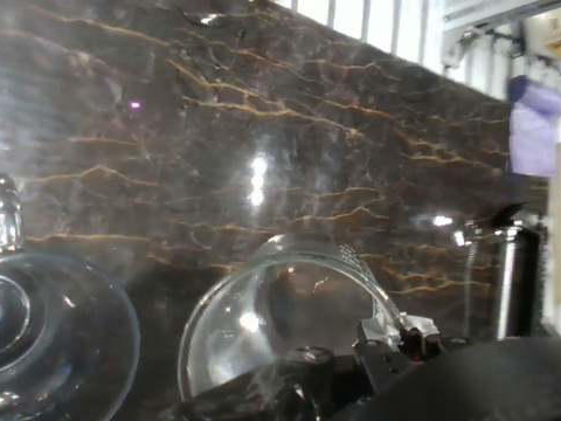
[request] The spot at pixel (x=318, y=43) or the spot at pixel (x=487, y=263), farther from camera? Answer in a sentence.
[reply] The spot at pixel (x=487, y=263) is the more distant one.
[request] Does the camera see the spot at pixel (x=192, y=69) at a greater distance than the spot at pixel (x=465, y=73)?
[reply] No
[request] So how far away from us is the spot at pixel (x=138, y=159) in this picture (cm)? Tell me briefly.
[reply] Close to 39.1 cm.
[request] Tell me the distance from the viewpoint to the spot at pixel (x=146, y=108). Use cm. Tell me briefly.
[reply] 39.5 cm from the camera.
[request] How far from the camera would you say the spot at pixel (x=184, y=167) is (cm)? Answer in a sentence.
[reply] It's about 41.3 cm away.
